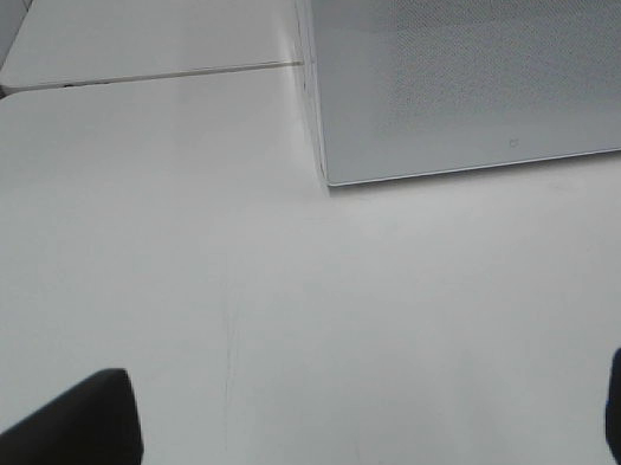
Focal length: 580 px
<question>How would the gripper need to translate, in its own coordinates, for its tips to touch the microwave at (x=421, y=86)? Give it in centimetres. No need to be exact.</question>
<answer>Move the gripper 4 cm right, 3 cm up and 37 cm forward.</answer>
